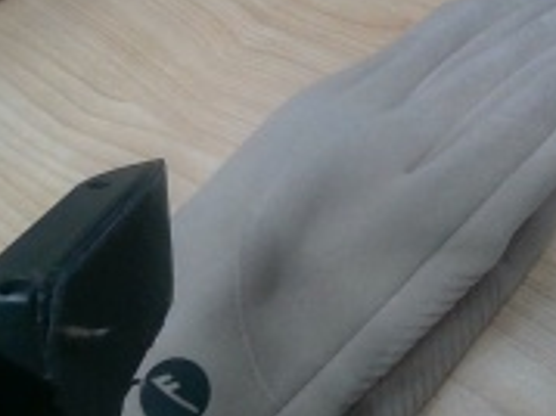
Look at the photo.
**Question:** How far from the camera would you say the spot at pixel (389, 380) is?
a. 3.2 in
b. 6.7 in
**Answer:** b

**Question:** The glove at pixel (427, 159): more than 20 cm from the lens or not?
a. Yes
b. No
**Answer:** b

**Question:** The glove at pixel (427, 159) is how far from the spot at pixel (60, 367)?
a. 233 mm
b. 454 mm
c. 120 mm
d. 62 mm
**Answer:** c

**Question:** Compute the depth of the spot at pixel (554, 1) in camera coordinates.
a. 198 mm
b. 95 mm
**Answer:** a

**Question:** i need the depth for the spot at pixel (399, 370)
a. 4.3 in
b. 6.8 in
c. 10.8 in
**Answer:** b

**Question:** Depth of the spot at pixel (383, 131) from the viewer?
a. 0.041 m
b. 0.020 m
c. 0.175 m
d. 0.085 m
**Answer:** c

